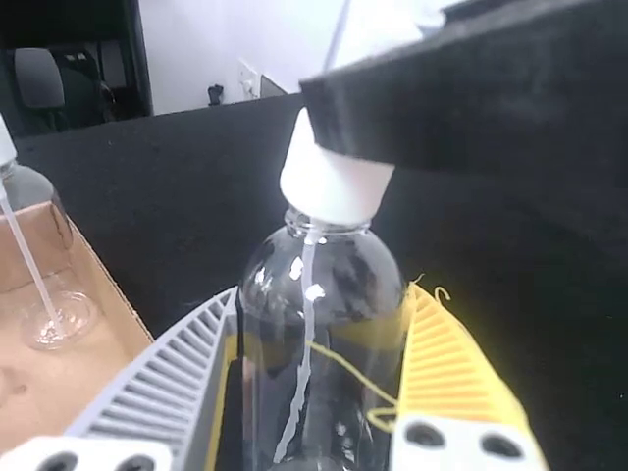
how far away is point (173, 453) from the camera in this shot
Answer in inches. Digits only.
3.0
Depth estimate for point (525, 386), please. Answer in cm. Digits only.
27.2
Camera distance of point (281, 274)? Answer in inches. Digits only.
4.1
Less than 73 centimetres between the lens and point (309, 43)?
no
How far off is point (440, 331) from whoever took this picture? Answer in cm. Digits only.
10.5
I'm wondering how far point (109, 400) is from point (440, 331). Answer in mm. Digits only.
72
